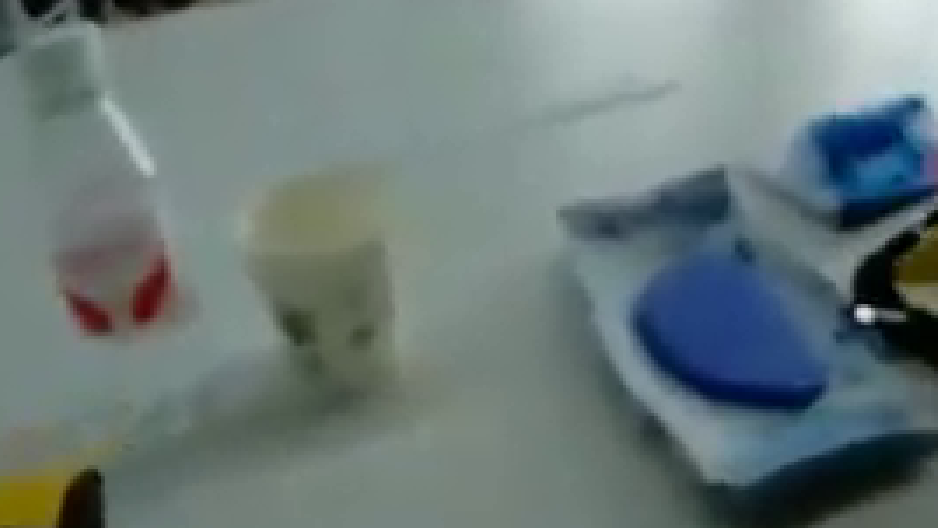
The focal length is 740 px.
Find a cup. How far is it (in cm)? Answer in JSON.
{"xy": [348, 340], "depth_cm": 29.1}
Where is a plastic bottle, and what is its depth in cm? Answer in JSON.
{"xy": [106, 253], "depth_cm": 23.5}
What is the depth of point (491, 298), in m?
0.37
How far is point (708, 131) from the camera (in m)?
0.54
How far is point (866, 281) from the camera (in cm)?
35.7
